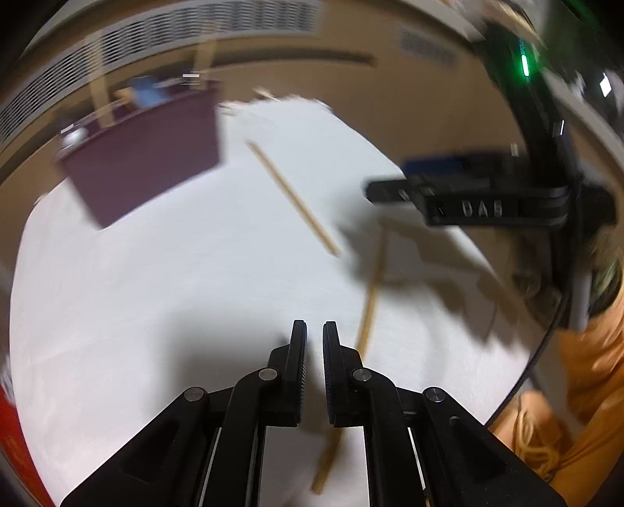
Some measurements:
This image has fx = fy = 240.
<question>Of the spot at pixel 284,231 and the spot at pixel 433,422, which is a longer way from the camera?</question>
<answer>the spot at pixel 284,231</answer>
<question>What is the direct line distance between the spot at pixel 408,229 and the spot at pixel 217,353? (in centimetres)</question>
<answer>approximately 22.0 cm</answer>
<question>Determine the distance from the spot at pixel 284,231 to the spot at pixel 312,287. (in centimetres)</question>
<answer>approximately 6.2 cm</answer>
